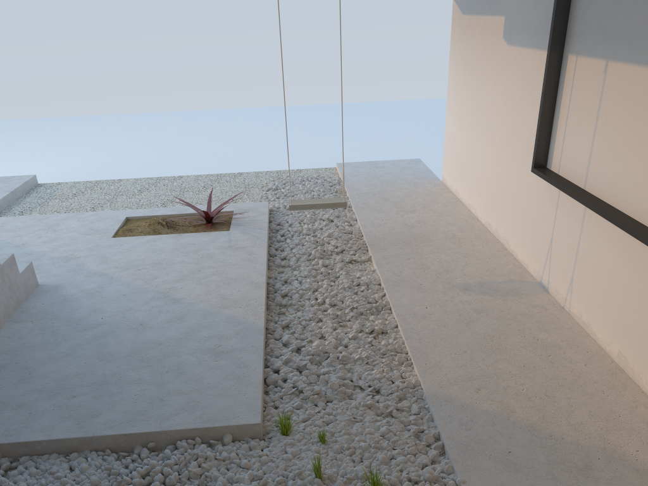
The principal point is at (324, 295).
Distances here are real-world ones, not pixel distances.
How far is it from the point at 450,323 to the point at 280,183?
352 centimetres

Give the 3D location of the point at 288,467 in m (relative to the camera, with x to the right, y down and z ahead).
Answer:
(-0.16, 0.76, 2.46)

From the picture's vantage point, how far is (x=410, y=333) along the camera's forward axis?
11.1ft

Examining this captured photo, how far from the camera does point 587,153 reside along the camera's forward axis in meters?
3.14

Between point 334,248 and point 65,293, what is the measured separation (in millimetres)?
2073

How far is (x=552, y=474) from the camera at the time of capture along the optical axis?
2.33 metres

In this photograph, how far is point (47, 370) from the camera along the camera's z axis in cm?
305

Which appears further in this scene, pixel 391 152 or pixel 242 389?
pixel 391 152

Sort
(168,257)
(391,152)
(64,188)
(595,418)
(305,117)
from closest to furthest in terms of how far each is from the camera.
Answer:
(595,418) < (168,257) < (64,188) < (391,152) < (305,117)

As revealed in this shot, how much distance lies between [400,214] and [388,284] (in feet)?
4.88

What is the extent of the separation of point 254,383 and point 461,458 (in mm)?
1088

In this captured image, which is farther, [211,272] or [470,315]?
[211,272]

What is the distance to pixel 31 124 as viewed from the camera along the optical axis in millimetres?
14604

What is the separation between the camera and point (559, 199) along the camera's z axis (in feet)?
11.6

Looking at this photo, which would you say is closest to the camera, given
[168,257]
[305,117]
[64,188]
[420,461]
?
[420,461]

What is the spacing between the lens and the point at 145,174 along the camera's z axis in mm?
9655

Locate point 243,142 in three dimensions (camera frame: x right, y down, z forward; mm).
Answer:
(-1684, -3197, 11664)

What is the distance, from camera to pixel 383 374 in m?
3.03

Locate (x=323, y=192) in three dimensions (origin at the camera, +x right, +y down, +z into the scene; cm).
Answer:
(-1, -113, 607)

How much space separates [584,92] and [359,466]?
239 centimetres

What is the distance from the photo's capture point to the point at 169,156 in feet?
35.3

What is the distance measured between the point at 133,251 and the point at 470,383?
294cm

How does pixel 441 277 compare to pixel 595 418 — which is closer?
pixel 595 418
